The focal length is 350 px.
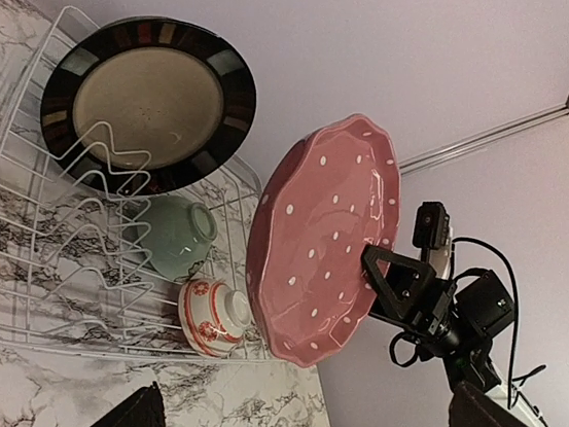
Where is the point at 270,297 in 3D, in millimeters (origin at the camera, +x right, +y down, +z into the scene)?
(-9, 53, 216)

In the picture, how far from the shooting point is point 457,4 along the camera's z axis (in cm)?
49.0

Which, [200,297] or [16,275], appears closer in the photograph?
[16,275]

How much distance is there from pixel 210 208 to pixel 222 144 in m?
0.256

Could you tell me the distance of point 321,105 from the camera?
683 millimetres

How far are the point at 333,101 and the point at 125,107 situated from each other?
464 millimetres

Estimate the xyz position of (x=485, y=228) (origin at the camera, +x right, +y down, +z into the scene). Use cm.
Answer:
(52.1, 3.6, 79.9)

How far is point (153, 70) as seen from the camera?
29.1 cm

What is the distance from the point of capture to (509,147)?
0.836m

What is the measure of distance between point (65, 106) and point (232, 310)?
0.971 feet

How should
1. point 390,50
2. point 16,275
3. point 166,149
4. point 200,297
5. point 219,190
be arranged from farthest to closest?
1. point 219,190
2. point 390,50
3. point 200,297
4. point 166,149
5. point 16,275

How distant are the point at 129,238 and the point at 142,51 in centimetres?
23.0

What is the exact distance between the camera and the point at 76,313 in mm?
292

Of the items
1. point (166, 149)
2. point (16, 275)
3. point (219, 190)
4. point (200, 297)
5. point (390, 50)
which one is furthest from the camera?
point (219, 190)

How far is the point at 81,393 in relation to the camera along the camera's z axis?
10.07 inches

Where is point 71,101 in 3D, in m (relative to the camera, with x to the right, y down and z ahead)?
(-0.202, -0.107, 0.276)

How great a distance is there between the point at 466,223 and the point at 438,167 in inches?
7.30

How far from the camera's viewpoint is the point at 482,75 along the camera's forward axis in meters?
0.657

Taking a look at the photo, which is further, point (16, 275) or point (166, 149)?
point (166, 149)

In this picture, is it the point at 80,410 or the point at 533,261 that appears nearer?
the point at 80,410

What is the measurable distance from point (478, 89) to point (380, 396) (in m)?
0.782

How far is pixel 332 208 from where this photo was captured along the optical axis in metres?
0.259

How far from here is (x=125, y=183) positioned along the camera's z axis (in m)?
0.375
